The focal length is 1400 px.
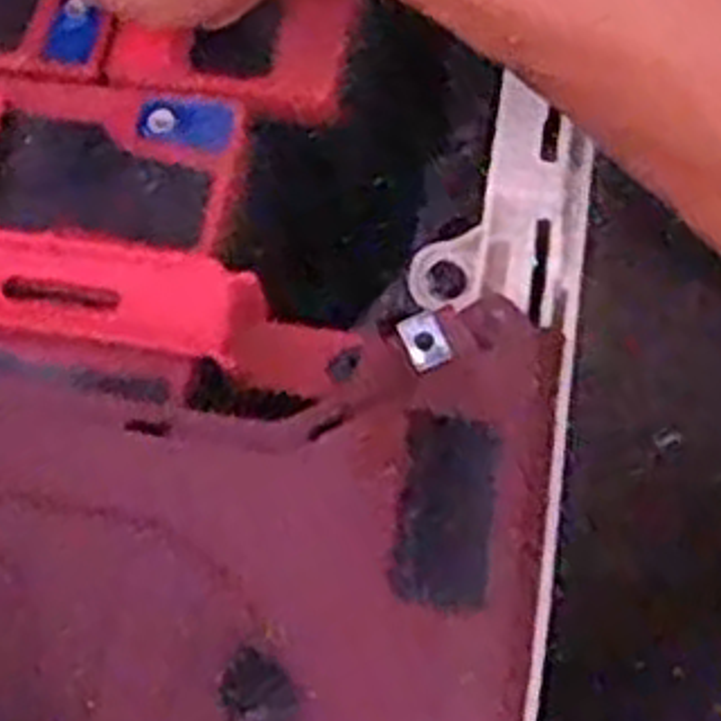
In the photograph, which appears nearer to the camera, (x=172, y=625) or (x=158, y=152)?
(x=172, y=625)

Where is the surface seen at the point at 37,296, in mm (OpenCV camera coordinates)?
(-97, -19, 414)

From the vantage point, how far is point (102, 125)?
440 millimetres

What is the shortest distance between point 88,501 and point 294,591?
0.195 ft

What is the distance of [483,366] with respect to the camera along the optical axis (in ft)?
1.328

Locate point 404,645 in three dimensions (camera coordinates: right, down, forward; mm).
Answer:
(10, 72, 371)

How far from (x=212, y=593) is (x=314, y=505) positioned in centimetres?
3.5

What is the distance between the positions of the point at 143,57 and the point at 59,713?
8.12 inches

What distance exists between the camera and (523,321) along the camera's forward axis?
1.361 feet

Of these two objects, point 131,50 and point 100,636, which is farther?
point 131,50

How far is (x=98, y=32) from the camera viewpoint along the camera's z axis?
447 millimetres

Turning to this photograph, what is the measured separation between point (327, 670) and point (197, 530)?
0.049 metres

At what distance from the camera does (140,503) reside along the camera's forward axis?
0.378 m

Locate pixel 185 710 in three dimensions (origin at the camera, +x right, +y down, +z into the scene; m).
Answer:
(-0.044, 0.087, 0.360)

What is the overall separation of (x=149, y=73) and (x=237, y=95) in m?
0.030

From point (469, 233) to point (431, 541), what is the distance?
4.26 inches

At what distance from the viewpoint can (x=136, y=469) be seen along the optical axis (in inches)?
15.02

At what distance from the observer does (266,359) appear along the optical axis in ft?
1.442

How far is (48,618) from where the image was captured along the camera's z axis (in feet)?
1.202

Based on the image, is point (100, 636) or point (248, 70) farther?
point (248, 70)

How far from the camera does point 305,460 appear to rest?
0.383 m
